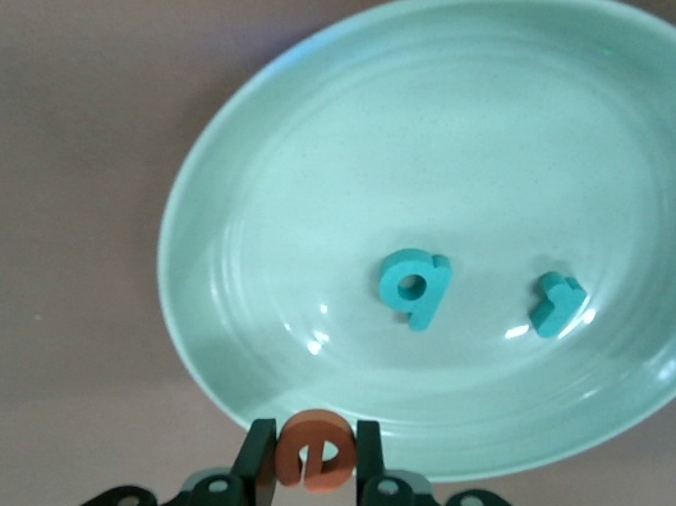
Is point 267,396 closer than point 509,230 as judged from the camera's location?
No

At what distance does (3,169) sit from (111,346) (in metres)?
0.08

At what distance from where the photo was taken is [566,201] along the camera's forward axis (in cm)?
16.7

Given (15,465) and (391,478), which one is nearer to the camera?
(391,478)

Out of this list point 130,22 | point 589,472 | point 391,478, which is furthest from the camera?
point 589,472

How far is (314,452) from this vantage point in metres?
0.14

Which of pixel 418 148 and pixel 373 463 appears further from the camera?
pixel 418 148

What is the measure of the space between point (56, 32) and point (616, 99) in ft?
0.54

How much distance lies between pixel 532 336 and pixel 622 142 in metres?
0.08

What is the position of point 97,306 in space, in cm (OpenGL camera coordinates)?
(-9.8, -2.2, -20.3)

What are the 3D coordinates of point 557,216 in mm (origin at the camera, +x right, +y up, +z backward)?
(77, 13, -171)

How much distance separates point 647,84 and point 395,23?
7.4cm

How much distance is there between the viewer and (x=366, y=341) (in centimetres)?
20.5

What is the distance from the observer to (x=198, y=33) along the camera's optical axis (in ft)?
0.48

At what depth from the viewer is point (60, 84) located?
0.15m

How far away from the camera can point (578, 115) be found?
5.92 inches

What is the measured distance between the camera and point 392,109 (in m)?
0.15

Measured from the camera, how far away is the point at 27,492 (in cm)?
28.3

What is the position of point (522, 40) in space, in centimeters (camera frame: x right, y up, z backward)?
(5.0, 5.8, -13.4)

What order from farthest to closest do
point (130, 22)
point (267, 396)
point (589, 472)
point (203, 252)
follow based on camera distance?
point (589, 472)
point (267, 396)
point (203, 252)
point (130, 22)

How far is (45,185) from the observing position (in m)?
0.17

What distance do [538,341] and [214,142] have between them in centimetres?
14.9

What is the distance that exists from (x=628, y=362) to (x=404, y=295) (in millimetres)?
95
